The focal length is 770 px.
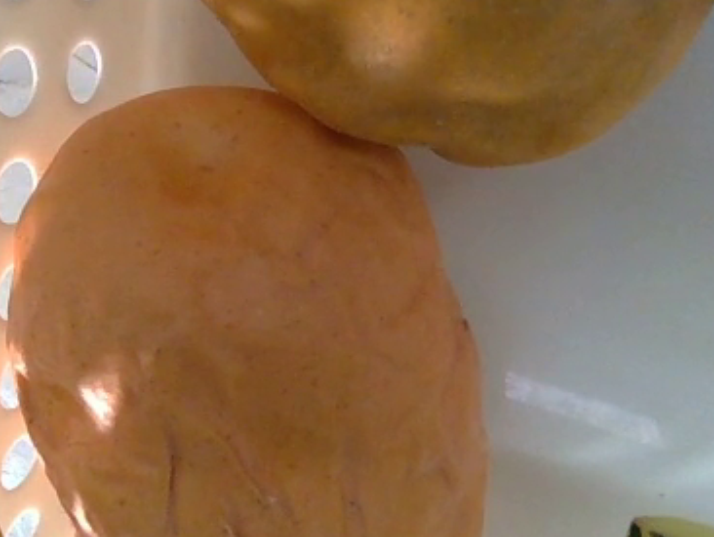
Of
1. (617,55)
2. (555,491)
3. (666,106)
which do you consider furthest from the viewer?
(555,491)

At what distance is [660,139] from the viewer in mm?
113

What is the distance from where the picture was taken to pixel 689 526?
8.9 centimetres

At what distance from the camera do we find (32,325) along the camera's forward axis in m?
0.089

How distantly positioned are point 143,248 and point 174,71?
0.182 ft

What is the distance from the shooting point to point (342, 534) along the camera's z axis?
0.091 meters

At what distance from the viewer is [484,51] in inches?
2.81

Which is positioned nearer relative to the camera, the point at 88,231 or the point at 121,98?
the point at 88,231

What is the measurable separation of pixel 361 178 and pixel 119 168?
2.8cm

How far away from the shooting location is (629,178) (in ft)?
0.380

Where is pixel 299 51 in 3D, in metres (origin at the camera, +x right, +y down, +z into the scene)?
(-0.006, -0.022, 0.079)

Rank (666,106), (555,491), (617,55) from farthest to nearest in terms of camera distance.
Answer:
(555,491) > (666,106) > (617,55)

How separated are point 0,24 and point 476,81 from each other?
66 mm

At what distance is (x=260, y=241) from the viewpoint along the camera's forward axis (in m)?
0.084

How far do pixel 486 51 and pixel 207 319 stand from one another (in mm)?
39

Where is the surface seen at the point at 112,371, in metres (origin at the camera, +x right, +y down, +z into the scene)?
(-0.027, 0.012, 0.084)

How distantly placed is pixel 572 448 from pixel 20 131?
101mm

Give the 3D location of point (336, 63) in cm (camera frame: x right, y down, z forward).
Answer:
(-0.2, -2.1, 7.8)

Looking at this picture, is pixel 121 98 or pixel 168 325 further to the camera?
pixel 121 98

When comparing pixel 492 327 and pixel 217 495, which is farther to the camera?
pixel 492 327

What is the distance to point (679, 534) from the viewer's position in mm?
86

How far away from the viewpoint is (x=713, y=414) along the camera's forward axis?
4.86 inches

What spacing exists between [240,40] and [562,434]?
8.5cm
